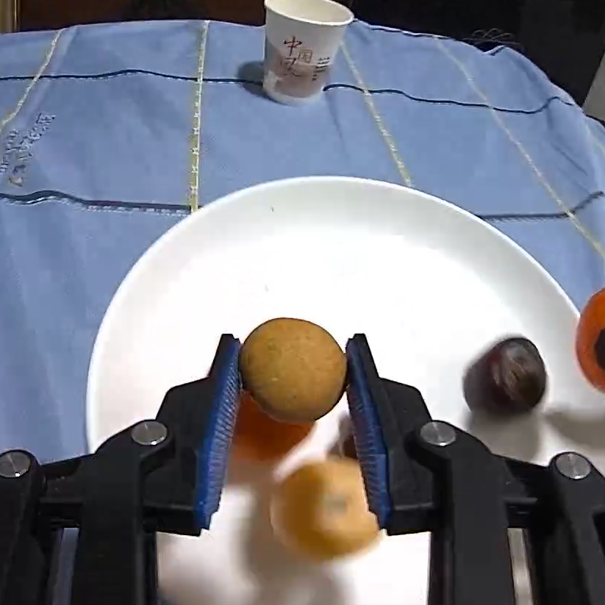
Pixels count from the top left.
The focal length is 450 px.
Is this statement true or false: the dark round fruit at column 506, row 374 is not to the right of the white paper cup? false
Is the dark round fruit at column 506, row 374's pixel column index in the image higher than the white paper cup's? yes
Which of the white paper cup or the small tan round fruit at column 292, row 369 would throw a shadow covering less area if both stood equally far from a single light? the small tan round fruit
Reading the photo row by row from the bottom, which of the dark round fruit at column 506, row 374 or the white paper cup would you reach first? the dark round fruit
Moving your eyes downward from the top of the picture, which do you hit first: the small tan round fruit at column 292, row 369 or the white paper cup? the white paper cup
